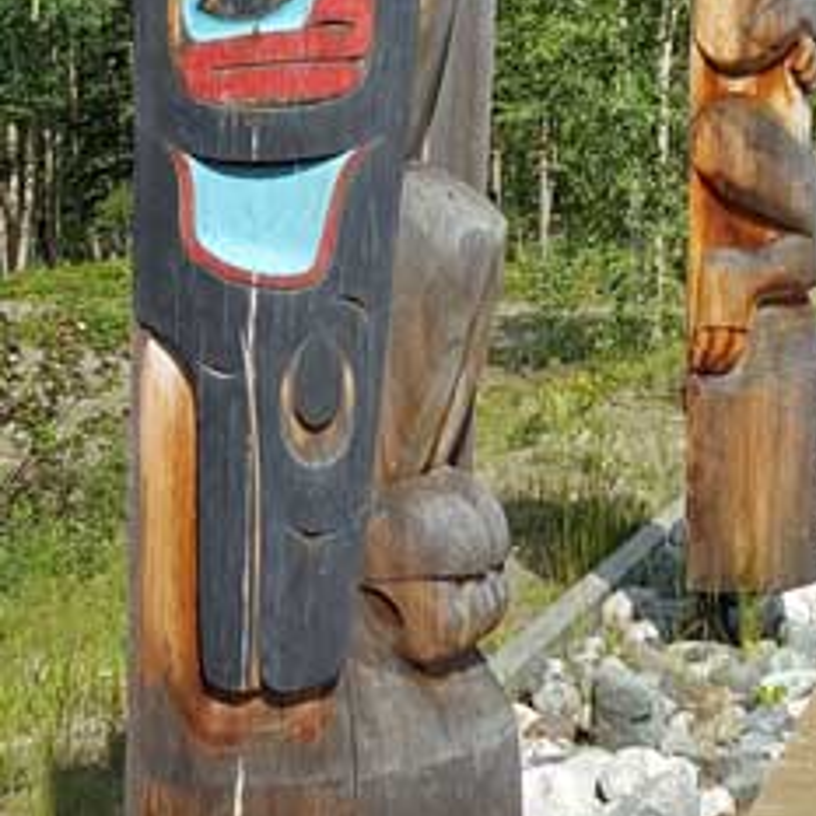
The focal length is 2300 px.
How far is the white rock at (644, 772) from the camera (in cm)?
538.9
